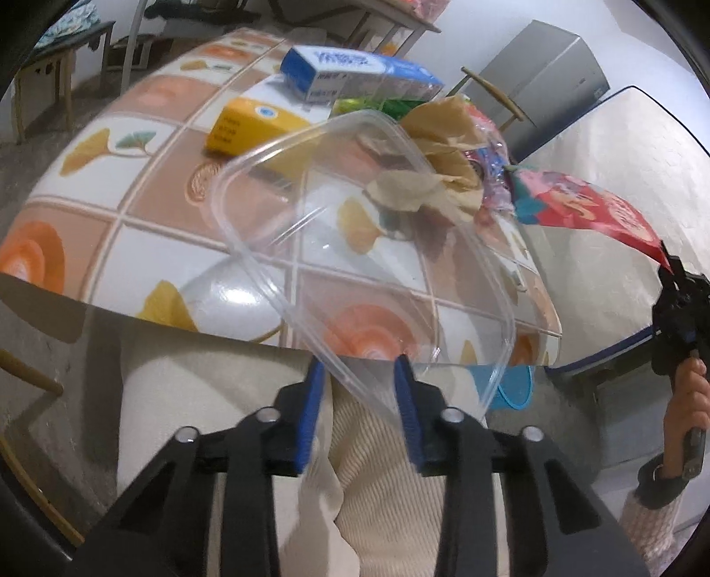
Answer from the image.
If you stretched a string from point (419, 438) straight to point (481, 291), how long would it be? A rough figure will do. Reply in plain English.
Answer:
About 21 centimetres.
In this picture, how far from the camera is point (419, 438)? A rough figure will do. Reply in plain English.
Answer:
The camera is 7 centimetres from point (419, 438).
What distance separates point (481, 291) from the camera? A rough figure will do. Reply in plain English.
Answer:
Point (481, 291) sits about 24 centimetres away.
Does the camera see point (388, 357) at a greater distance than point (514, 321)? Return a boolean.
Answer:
False
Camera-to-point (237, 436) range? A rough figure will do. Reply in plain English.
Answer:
7 centimetres or so.
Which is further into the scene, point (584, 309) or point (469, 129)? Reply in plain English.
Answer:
Point (584, 309) is deeper.
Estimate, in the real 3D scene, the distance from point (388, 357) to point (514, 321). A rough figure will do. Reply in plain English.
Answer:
Roughly 18 centimetres.
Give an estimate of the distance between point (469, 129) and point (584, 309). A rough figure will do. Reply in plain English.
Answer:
That's roughly 149 centimetres.
